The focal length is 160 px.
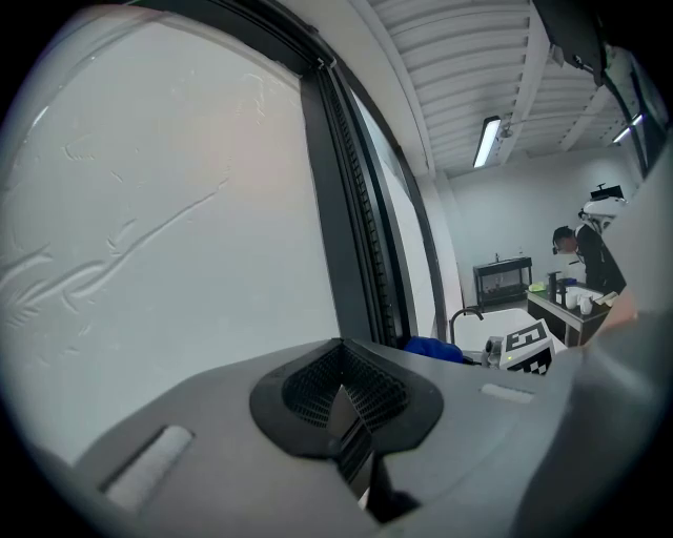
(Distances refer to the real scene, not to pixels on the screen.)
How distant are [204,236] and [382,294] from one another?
8.42 inches

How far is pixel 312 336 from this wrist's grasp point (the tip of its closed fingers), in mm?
104

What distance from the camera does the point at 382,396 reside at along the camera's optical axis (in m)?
0.066

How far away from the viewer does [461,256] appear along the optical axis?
2.347 meters

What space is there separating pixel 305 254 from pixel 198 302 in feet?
0.455

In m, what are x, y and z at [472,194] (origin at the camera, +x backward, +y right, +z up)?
(-2.330, 2.580, 1.338)

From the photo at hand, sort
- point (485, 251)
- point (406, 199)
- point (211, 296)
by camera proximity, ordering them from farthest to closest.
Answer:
point (485, 251), point (406, 199), point (211, 296)

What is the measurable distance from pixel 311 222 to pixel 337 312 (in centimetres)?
14.6

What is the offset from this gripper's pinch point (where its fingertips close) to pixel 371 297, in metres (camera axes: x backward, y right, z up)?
(-0.104, 0.040, 0.008)

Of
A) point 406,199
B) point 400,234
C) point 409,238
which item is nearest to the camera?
point 400,234

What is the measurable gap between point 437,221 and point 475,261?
1.032 meters

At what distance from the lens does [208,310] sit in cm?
10.9

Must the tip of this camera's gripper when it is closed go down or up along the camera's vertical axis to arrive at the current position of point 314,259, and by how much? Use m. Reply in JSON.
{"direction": "up", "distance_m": 0.062}

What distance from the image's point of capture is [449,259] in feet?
7.262

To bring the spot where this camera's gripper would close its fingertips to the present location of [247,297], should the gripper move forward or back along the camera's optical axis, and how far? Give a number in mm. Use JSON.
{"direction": "forward", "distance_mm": 31}

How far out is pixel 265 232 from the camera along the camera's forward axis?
0.170 meters

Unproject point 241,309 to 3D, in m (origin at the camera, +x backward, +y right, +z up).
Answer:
(-0.133, -0.091, -0.042)

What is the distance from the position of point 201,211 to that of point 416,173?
3039mm

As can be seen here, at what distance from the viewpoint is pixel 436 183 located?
8.087 feet

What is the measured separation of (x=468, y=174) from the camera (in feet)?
7.745

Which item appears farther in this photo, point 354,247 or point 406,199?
point 406,199

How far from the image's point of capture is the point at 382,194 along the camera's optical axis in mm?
237

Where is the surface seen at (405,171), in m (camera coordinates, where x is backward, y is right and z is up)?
(-1.802, 0.887, 1.218)

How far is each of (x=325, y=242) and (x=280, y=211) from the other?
0.085 metres

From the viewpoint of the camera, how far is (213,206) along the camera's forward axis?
125mm

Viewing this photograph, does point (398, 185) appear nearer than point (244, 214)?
No
